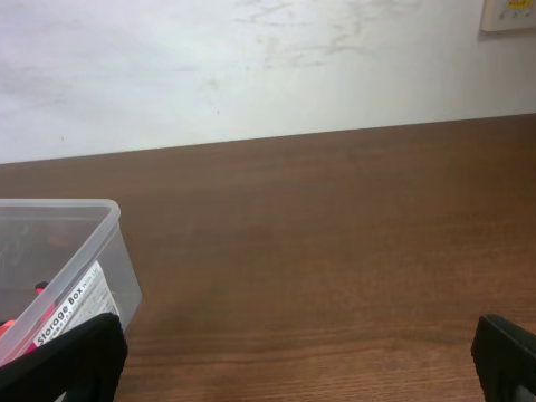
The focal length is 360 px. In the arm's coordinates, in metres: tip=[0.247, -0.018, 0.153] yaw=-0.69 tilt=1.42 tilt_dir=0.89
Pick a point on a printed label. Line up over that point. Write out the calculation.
Printed label: pixel (88, 302)
Where the gripper would land: below the picture
Error right in the picture ≈ -0.152 m
Error up in the picture ≈ 0.109 m
Picture right, in the arm's axes = (cos(yaw), sin(yaw)) = (cos(-0.69), sin(-0.69)) = (0.771, -0.637)
Picture up, in the arm's axes = (-sin(yaw), cos(yaw)) = (0.637, 0.771)
Move = error right * picture right + error up * picture up = -0.152 * (0.771, -0.637) + 0.109 * (0.637, 0.771) = (-0.048, 0.181) m
Goal = tip + move = (0.247, -0.018) + (-0.048, 0.181) = (0.199, 0.163) m
Distance to move = sqrt((-0.048)^2 + 0.181^2) = 0.187 m
Already lined up (within 0.02 m)? 0.187 >= 0.02, so no
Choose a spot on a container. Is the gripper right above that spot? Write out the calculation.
Container: pixel (21, 243)
Where the gripper would land: below the picture
Error right in the picture ≈ -0.260 m
Error up in the picture ≈ 0.190 m
Picture right, in the arm's axes = (cos(yaw), sin(yaw)) = (cos(-0.69), sin(-0.69)) = (0.771, -0.637)
Picture up, in the arm's axes = (-sin(yaw), cos(yaw)) = (0.637, 0.771)
Move = error right * picture right + error up * picture up = -0.260 * (0.771, -0.637) + 0.190 * (0.637, 0.771) = (-0.079, 0.312) m
Goal = tip + move = (0.247, -0.018) + (-0.079, 0.312) = (0.168, 0.294) m
Distance to move = sqrt((-0.079)^2 + 0.312^2) = 0.322 m
Lined up (within 0.02 m)? 0.322 >= 0.02, so no
